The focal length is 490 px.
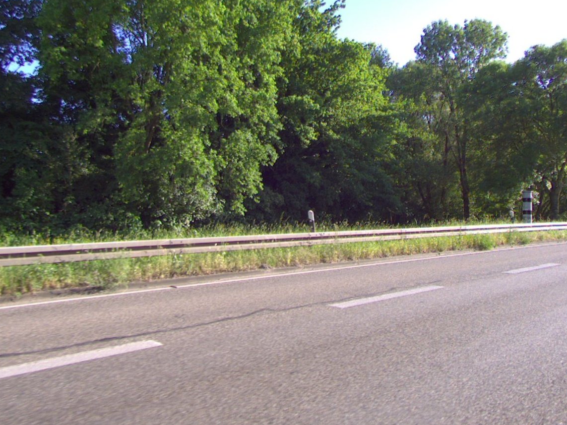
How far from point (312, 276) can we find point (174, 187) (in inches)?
403

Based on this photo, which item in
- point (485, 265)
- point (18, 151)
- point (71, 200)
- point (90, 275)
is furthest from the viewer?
point (18, 151)

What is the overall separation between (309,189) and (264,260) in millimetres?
18024

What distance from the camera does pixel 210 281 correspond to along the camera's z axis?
9.47 metres

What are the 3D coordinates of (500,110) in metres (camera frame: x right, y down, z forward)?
(14.76, -6.74, 34.44)

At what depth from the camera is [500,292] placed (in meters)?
8.53

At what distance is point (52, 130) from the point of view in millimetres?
22311

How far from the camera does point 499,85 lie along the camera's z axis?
3430 cm

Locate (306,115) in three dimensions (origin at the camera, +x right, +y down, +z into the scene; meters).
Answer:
(1.14, -4.64, 24.50)

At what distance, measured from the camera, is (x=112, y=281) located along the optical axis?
8.55 m

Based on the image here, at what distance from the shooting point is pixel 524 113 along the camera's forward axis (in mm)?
31224

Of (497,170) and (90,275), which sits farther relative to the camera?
(497,170)

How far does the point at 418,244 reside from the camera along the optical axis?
49.9 ft

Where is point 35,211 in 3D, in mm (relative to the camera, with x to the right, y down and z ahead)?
(-9764, -27, 18894)

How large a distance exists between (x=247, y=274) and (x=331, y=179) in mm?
22218

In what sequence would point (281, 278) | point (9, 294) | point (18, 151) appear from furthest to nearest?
point (18, 151) → point (281, 278) → point (9, 294)

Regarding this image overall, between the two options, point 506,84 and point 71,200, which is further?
point 506,84

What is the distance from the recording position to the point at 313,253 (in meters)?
12.2

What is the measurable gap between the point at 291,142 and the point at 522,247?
15406 millimetres

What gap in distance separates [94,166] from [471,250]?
14.2m

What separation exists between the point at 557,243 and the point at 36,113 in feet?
86.2

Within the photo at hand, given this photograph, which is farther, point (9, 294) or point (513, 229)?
point (513, 229)

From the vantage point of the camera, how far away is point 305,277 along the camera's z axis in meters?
10.1
